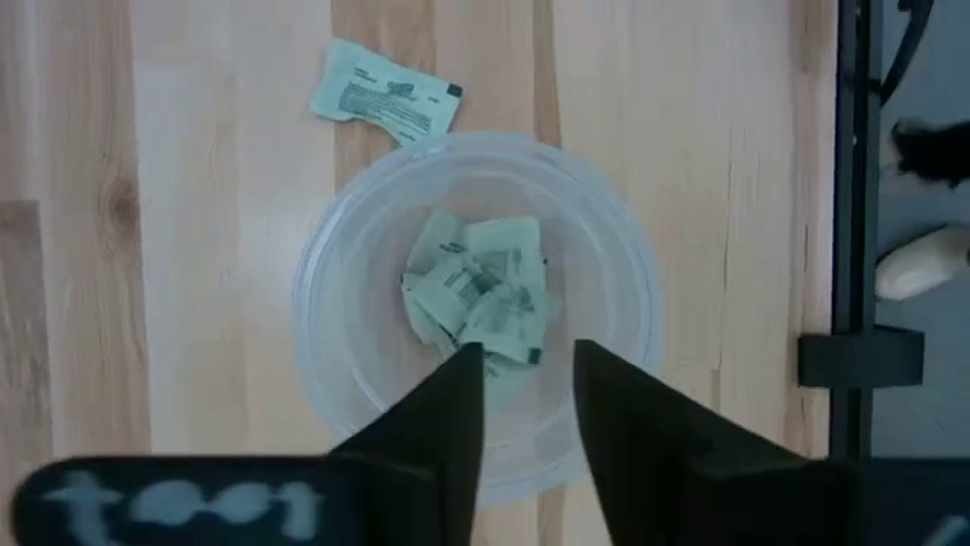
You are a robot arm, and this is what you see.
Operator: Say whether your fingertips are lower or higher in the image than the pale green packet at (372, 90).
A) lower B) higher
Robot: A) lower
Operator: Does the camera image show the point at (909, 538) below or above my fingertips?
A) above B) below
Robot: B) below
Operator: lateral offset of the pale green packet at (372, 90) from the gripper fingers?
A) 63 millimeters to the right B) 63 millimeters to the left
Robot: B) 63 millimeters to the left
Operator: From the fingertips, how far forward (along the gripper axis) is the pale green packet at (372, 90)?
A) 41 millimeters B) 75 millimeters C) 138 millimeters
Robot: C) 138 millimeters
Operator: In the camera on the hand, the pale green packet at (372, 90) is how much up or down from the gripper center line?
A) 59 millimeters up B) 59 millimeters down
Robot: A) 59 millimeters up
